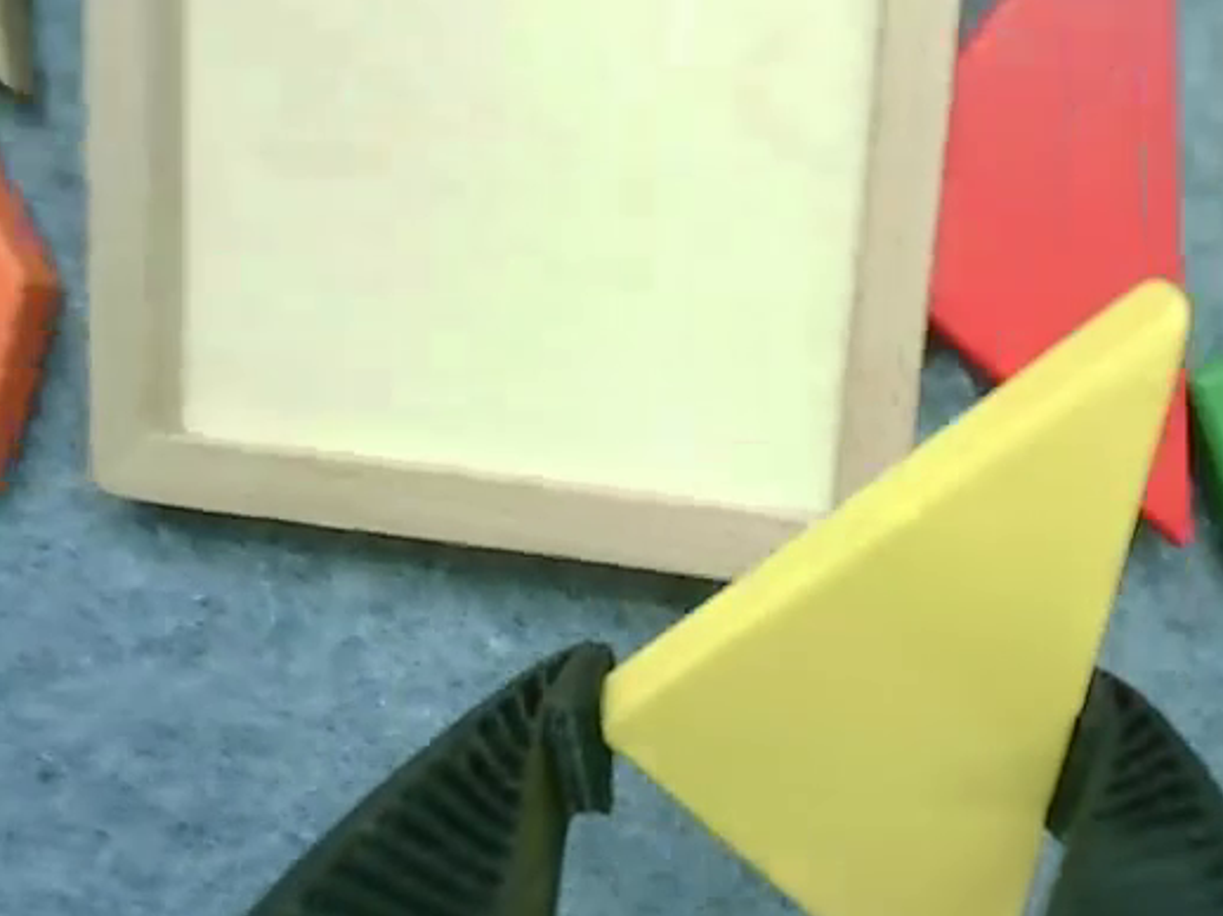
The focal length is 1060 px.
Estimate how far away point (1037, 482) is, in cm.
9.9
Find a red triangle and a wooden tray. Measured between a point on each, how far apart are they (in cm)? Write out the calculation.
Red triangle: at (1063, 168), depth: about 14.9 cm
Wooden tray: at (513, 232), depth: about 15.6 cm
Difference in the image plane: about 7.8 cm
Depth difference = 15.6 - 14.9 = 0.7 cm
Total distance = sqrt(difference in the image plane^2 + depth difference^2) = sqrt(7.8^2 + 0.7^2) = 7.8 cm
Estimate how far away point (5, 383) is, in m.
0.161
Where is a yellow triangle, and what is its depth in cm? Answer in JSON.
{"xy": [860, 716], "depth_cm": 10.9}
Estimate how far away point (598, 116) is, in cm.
15.2
